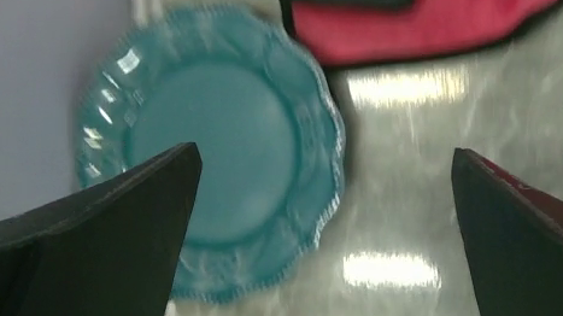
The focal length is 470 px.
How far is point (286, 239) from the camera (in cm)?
31.3
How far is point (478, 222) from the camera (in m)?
0.12
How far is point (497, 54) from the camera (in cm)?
31.6
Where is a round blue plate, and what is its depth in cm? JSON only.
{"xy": [215, 79], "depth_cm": 33.9}
